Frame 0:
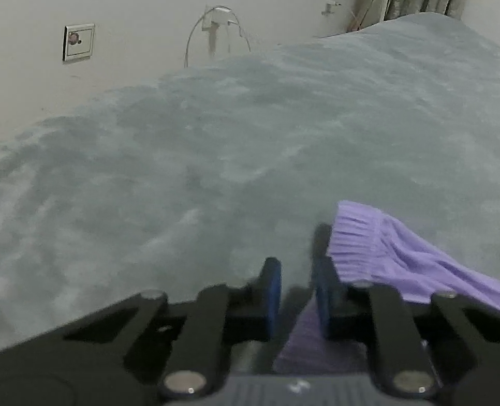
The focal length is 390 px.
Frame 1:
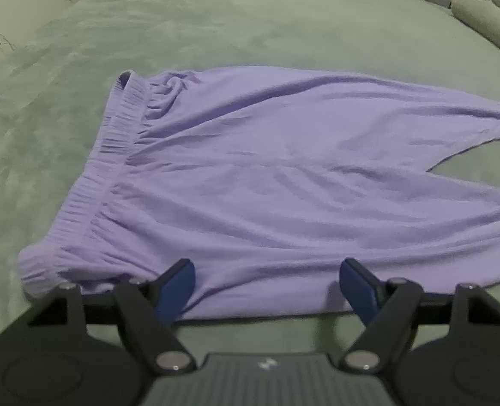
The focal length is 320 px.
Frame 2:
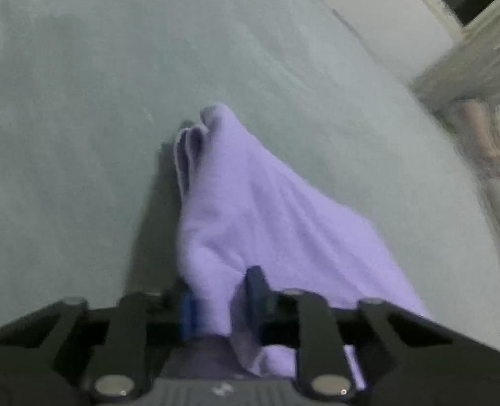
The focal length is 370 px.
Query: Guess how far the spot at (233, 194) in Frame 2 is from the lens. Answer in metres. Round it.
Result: 0.17 m.
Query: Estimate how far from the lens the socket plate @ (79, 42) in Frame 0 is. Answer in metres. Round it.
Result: Roughly 0.83 m.
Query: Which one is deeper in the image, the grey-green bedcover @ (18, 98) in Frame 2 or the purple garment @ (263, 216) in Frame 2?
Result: My answer is the purple garment.
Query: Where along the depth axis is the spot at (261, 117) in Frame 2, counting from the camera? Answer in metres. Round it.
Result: Roughly 0.28 m.
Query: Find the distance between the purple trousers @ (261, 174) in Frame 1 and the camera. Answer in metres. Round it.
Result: Roughly 0.22 m from the viewpoint.
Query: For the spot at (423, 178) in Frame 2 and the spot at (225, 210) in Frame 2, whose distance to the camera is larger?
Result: The spot at (423, 178) in Frame 2, it's more distant.
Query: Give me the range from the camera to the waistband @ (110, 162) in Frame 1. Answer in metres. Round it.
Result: Approximately 0.21 m.
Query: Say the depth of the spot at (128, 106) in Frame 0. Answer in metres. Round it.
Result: Roughly 0.26 m.
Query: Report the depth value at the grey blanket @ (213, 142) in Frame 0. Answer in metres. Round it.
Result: 0.25 m from the camera.
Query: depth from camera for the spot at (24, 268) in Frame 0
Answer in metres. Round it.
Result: The depth is 0.15 m.
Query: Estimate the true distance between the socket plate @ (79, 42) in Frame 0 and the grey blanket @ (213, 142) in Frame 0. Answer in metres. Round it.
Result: It's about 0.79 m.
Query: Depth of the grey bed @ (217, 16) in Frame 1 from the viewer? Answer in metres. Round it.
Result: It's about 0.47 m away.
